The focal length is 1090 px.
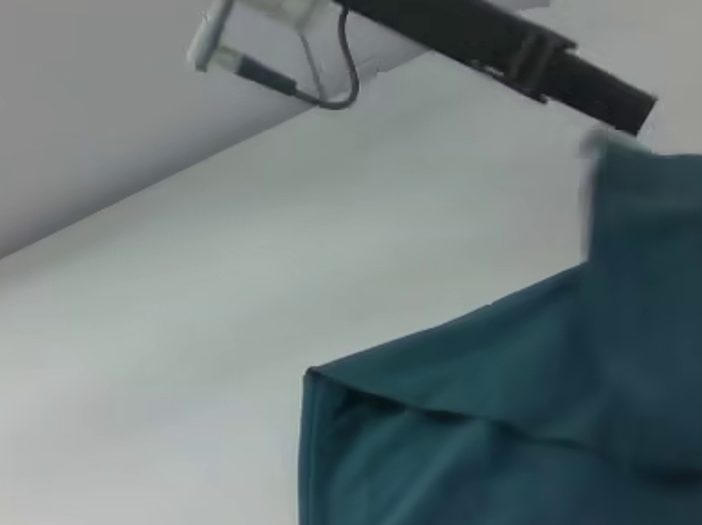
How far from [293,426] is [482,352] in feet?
0.295

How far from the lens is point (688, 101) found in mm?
637

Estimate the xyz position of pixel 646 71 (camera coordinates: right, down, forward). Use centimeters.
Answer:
(18.0, -11.7, 69.1)

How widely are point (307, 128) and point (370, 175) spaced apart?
12.5 centimetres

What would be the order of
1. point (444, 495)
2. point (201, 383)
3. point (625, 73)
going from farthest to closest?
point (625, 73) > point (201, 383) > point (444, 495)

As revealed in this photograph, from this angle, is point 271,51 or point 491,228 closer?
point 491,228

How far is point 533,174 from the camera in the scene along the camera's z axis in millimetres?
621

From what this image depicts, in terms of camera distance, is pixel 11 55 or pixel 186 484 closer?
pixel 186 484

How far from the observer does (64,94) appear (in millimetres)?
753

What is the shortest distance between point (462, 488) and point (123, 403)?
0.690ft

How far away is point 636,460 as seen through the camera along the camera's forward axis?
391mm

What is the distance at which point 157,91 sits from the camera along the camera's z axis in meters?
0.781

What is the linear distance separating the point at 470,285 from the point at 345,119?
0.277 meters

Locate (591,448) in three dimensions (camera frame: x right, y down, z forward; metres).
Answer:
(0.087, 0.068, 0.406)

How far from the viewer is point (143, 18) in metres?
0.755

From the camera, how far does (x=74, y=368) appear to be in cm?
59.3

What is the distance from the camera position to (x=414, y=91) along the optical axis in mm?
792

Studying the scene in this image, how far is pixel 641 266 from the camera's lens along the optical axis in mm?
485

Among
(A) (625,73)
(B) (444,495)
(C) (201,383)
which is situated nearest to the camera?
(B) (444,495)

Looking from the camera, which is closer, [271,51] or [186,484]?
[186,484]

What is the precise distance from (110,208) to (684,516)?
519mm

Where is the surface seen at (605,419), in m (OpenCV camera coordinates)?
(0.094, 0.059, 0.416)

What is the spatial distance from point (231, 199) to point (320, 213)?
0.089 meters
